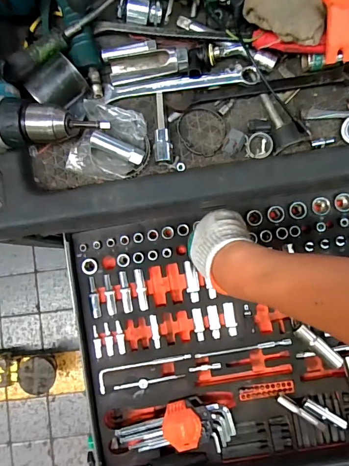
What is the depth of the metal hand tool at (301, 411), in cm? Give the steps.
Edges: (278, 397), (325, 428)
True size across the line of sight: about 8.5 cm
Apparent size = sqrt((325 - 278)^2 + (428 - 397)^2) = 56 px
Focal length: about 360 px
Depth = focal length * true size / apparent size = 360 * 8.5 / 56 = 54.6 cm
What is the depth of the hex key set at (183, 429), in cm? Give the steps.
Edges: (115, 430), (236, 431)
True size across the line of sight: about 18.4 cm
Apparent size = sqrt((236 - 115)^2 + (431 - 430)^2) = 121 px
Depth = focal length * true size / apparent size = 360 * 18.4 / 121 = 54.7 cm
